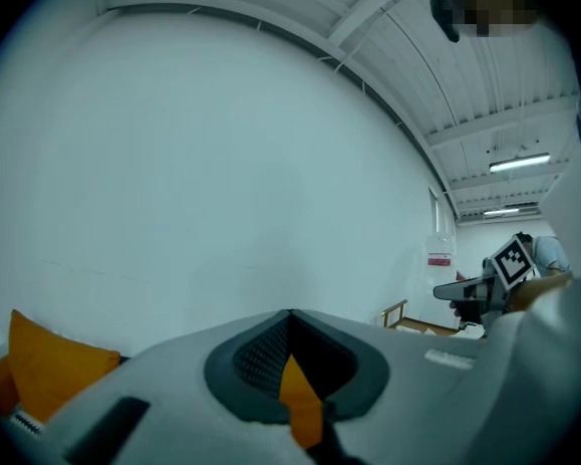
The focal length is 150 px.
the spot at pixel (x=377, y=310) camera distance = 88.5 cm
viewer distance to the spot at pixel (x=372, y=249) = 87.7 cm
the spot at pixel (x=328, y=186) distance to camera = 73.5 cm
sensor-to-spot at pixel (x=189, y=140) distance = 44.1 cm
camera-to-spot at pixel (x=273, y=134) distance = 60.8 cm
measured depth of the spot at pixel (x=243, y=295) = 50.4 cm
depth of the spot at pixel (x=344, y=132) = 85.1 cm
